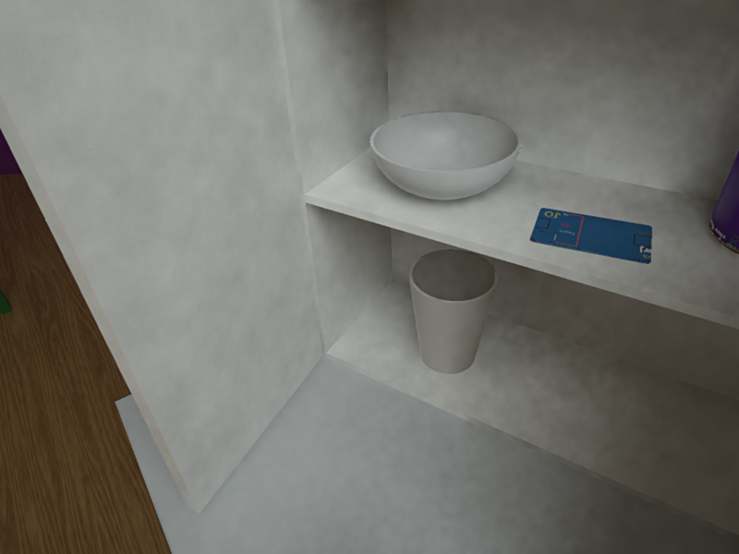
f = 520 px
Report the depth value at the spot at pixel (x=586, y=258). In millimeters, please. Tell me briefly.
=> Depth: 386 mm.
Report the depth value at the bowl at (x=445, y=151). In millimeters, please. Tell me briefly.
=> Depth: 514 mm.
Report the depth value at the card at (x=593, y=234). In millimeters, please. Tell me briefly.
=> Depth: 408 mm.
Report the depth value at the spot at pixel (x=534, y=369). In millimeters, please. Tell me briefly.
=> Depth: 575 mm.
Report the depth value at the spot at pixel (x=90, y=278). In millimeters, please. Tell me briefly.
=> Depth: 305 mm.
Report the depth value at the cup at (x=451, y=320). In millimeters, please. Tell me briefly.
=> Depth: 514 mm.
